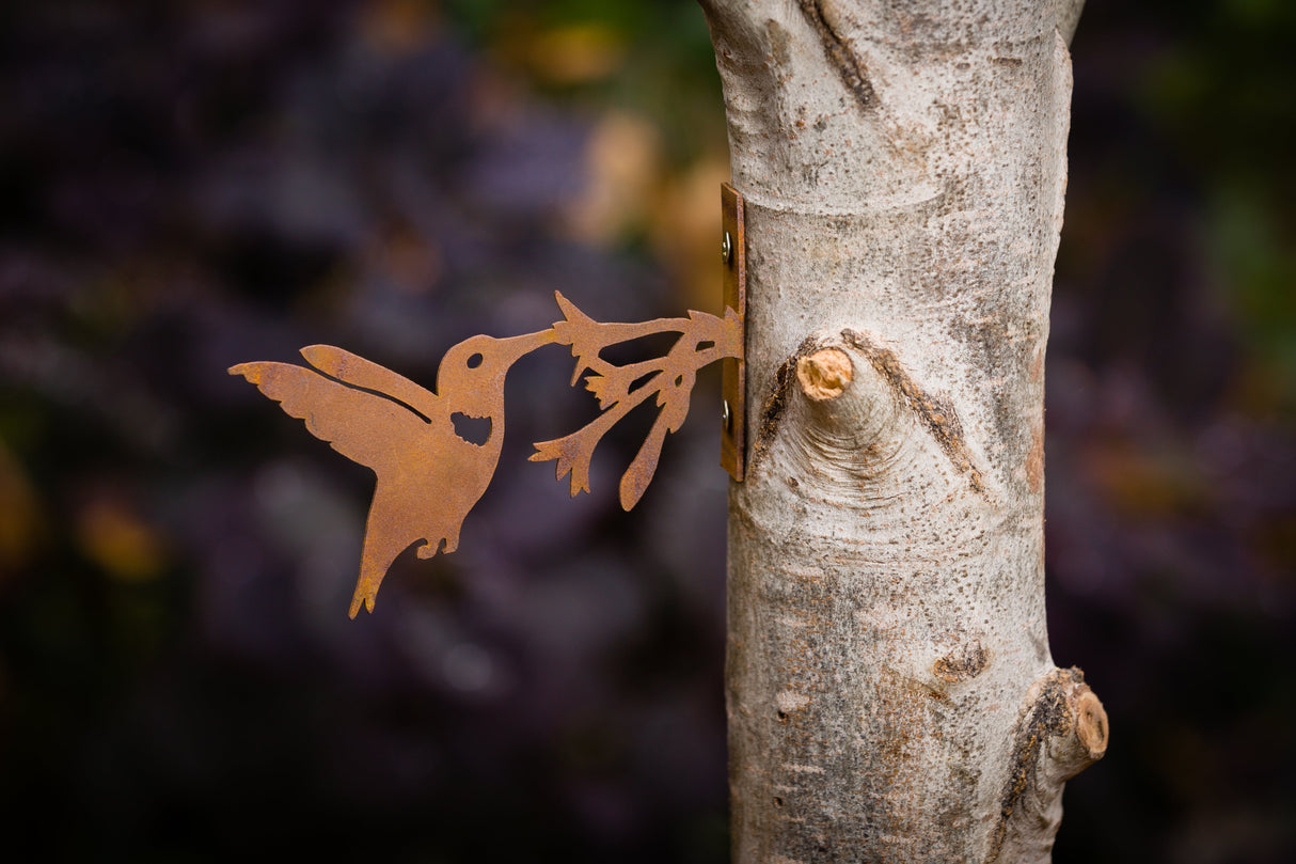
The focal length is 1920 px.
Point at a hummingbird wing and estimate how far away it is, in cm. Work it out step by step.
Location: (338, 411)
Edges: (232, 367), (409, 445)
Apparent size = √((409 - 232)² + (445 - 367)²) = 193 px
Actual size ≈ 6.3 cm
Depth = focal length × actual size / apparent size = 1920 × 6.3 / 193 = 62.7 cm
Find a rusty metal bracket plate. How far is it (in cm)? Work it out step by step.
Location: (739, 308)
Edges: (731, 186), (739, 482)
Apparent size = √((739 - 731)² + (482 - 186)²) = 296 px
Actual size ≈ 10.4 cm
Depth = focal length × actual size / apparent size = 1920 × 10.4 / 296 = 67.5 cm
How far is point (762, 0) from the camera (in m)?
0.622
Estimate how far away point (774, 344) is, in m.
0.661
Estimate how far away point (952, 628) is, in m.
0.660
